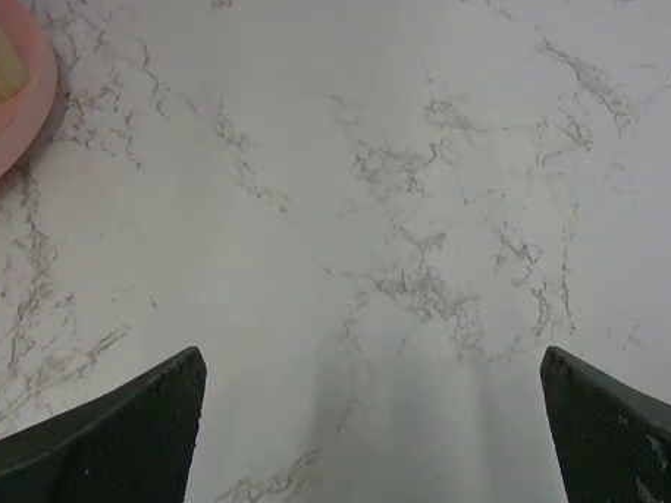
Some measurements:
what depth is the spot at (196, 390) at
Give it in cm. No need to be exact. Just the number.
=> 14
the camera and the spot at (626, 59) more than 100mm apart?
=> yes
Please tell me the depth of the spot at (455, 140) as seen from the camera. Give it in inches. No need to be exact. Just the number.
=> 11
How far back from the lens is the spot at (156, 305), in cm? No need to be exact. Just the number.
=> 24
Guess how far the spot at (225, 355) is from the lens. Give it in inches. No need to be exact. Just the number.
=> 9
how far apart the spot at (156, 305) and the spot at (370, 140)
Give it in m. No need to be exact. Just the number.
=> 0.13
